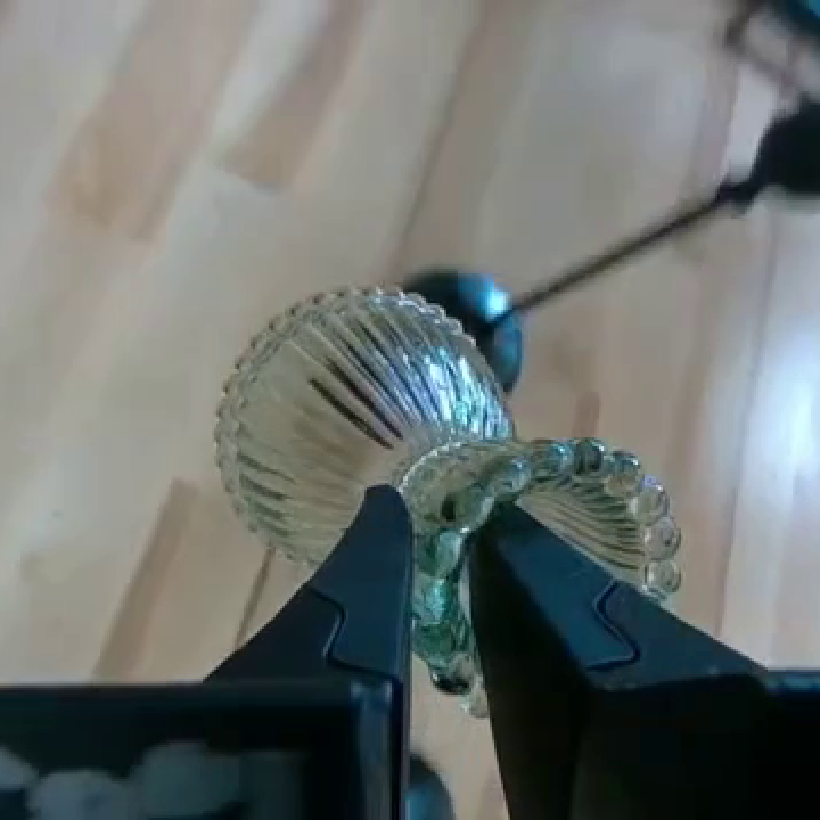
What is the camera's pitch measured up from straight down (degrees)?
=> 26°
